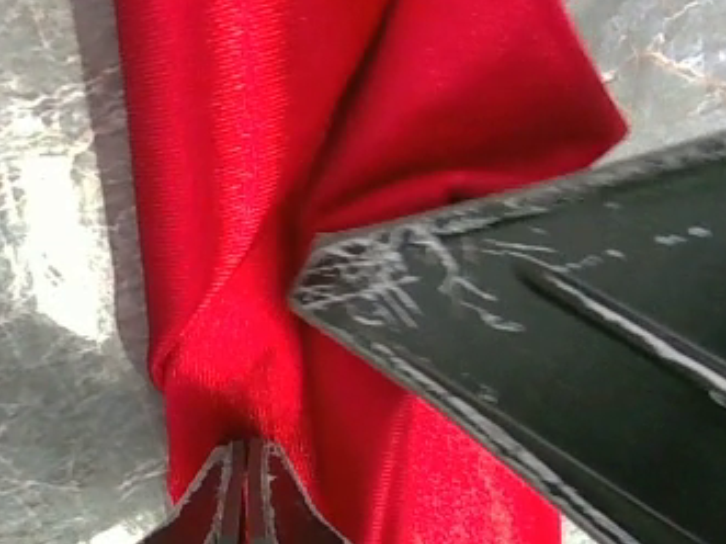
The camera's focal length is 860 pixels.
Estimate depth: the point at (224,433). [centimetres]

Roughly 14.2 centimeters.

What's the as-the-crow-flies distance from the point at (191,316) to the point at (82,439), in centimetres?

2.7 centimeters

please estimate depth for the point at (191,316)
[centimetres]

It's about 13.3 centimeters away.

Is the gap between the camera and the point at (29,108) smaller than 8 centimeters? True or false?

false

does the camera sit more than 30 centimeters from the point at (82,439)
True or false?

false

